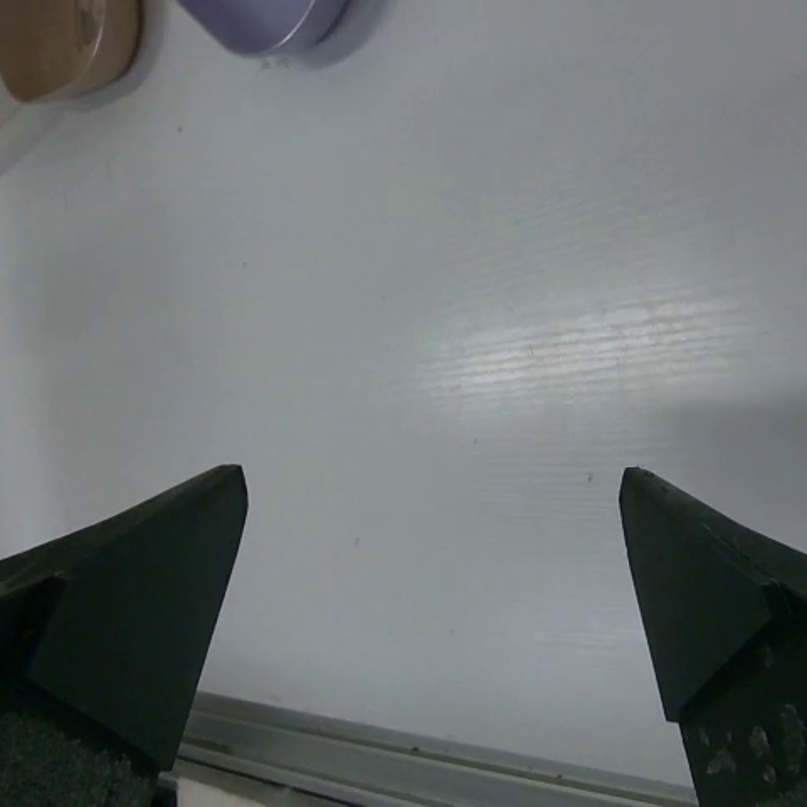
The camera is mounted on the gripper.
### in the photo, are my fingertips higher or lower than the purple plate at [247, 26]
Lower

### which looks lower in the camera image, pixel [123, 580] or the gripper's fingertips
Pixel [123, 580]

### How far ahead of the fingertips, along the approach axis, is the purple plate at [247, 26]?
31.7 cm

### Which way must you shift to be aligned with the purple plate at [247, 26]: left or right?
Left

